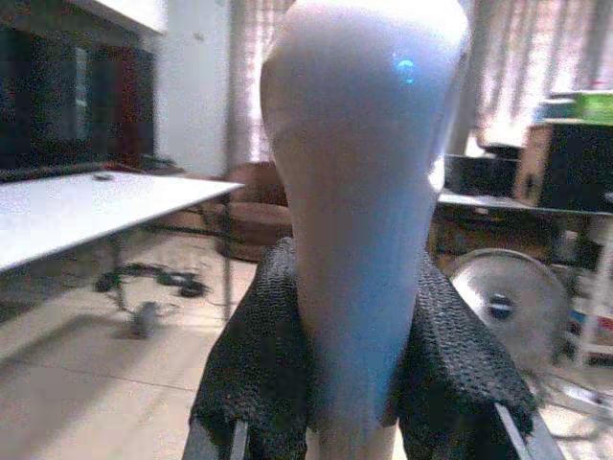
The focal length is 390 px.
the spot at x=297, y=323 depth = 6.6 centimetres
the spot at x=405, y=289 range from camera = 5.7 centimetres
the spot at x=305, y=423 depth value = 6.1 centimetres
the spot at x=305, y=423 ↔ the spot at x=405, y=289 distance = 2.6 centimetres
the spot at x=386, y=339 depth estimate = 5.9 centimetres
the spot at x=300, y=292 ↔ the spot at x=297, y=323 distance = 0.5 centimetres
lens-to-spot at x=195, y=409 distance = 6.3 centimetres
